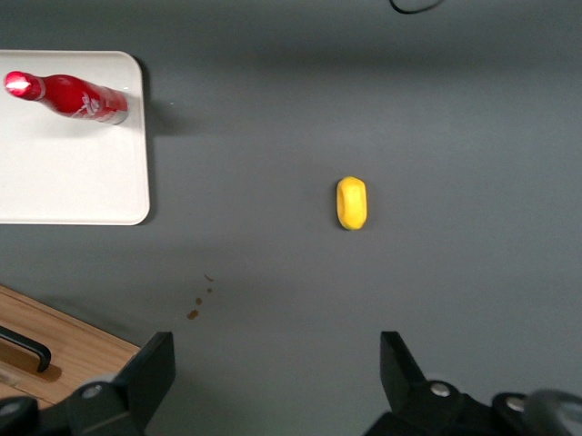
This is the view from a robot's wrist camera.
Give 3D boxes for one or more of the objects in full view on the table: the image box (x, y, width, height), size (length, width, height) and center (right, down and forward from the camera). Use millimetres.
1. yellow object: [336, 176, 31, 54]; [76, 44, 44]; [93, -24, 540] mm

